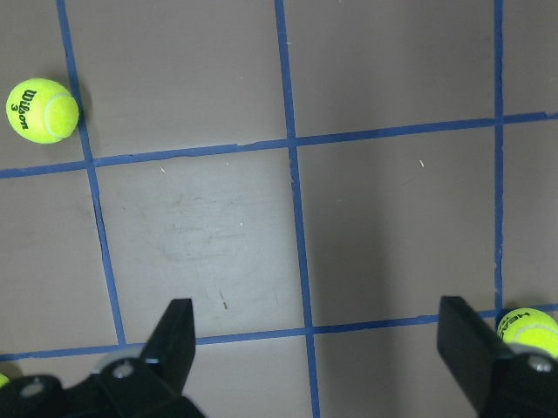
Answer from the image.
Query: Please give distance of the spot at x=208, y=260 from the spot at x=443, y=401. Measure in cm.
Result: 36.0 centimetres
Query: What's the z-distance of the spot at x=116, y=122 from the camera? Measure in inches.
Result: 18.4 inches
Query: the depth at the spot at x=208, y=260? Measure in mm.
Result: 500 millimetres
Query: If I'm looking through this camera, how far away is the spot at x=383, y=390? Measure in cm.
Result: 53.3 centimetres
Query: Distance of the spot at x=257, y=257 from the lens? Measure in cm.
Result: 49.9 centimetres
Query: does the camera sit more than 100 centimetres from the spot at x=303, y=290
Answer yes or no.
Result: No
